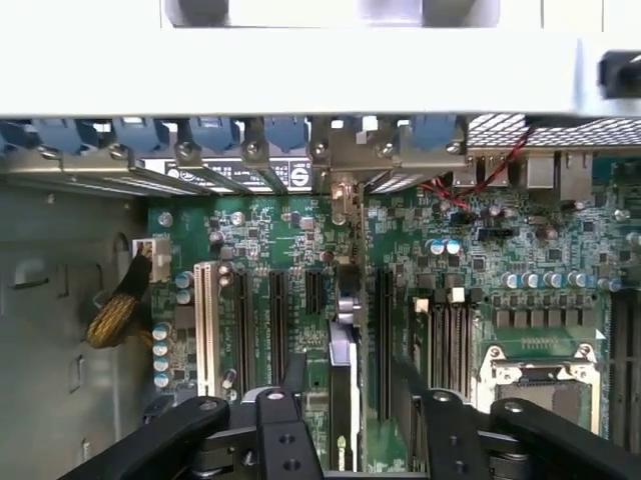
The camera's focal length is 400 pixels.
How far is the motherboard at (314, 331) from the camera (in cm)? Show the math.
Physical span: about 27.2 cm
Edge pixels: (153, 346), (611, 304)
Span in the image = sqrt((611 - 153)^2 + (346 - 304)^2) = 460 px
Depth = focal length * physical span / span in the image = 400 * 27.2 / 460 = 23.7 cm
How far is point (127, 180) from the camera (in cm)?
14.3
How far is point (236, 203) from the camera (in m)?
0.228
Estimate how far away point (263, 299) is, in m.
0.231
